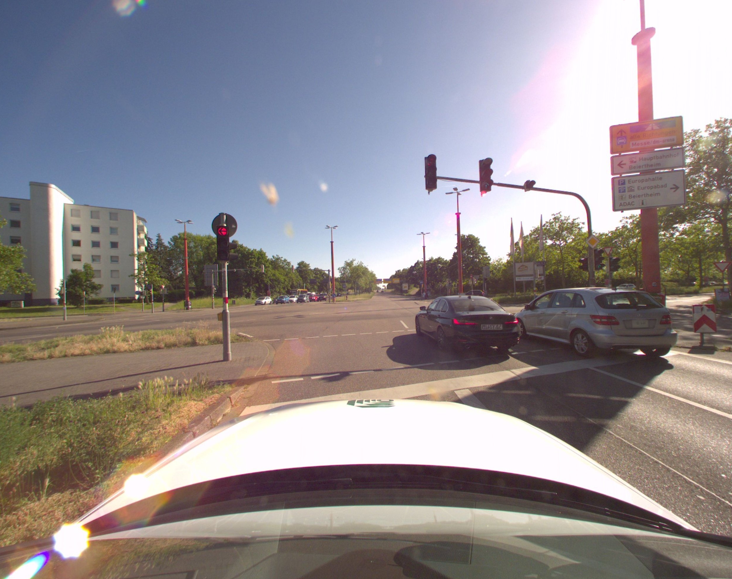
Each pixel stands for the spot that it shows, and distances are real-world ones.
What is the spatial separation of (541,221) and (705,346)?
99.9 ft

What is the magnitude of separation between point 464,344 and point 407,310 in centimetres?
1739

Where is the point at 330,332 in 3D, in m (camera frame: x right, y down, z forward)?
(-1.43, 1.71, 11.55)

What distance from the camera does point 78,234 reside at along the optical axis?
2093 inches

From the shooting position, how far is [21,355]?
7.99m

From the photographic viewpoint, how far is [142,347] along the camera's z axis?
8.81 metres

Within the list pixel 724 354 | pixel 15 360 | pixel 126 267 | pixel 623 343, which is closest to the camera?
pixel 623 343

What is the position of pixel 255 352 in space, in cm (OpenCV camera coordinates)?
(-300, 170, 777)

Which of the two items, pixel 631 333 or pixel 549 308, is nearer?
pixel 631 333

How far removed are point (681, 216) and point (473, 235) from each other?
4615cm

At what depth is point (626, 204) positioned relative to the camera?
961 centimetres

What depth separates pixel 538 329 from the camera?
838cm

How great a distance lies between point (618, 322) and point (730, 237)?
31.9m

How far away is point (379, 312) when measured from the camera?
21.6m

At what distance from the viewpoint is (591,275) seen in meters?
63.6

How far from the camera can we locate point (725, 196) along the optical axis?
23.7 meters

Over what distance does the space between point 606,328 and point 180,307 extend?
55.8 meters

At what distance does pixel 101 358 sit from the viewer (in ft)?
24.8

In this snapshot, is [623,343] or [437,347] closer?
[623,343]

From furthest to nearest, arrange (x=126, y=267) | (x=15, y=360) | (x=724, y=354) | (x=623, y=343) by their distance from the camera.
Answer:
(x=126, y=267) → (x=15, y=360) → (x=724, y=354) → (x=623, y=343)

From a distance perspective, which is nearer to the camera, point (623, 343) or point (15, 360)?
point (623, 343)

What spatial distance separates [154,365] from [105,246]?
220 feet

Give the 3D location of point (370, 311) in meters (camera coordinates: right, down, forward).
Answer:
(0.43, 1.77, 23.10)
